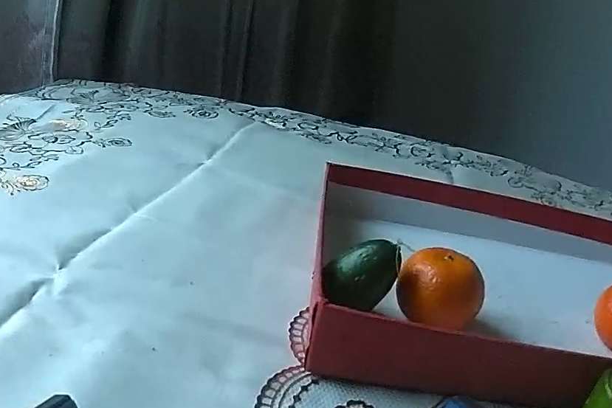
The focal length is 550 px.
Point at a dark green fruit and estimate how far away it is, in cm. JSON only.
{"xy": [361, 276], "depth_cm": 24.4}
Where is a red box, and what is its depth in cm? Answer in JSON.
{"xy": [529, 350], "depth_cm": 20.1}
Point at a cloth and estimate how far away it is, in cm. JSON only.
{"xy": [111, 246], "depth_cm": 29.4}
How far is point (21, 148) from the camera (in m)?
0.42
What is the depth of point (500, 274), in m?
0.33
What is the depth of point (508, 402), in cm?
21.8
